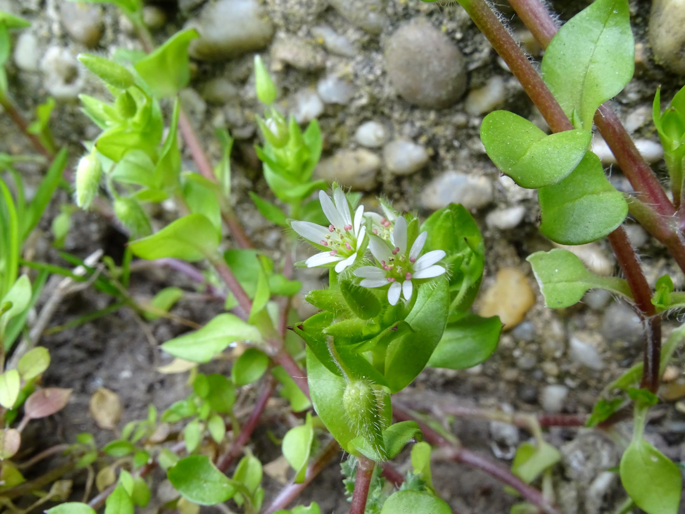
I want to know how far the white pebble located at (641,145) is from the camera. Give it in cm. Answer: About 8.7 centimetres.
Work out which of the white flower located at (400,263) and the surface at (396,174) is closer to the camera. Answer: The white flower located at (400,263).
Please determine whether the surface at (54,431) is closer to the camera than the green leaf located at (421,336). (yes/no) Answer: No.
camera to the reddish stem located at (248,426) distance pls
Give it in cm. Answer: Estimated at 9.7 centimetres.
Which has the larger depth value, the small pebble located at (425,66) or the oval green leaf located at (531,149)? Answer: The small pebble is more distant.
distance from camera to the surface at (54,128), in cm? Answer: Its depth is about 12.6 centimetres.
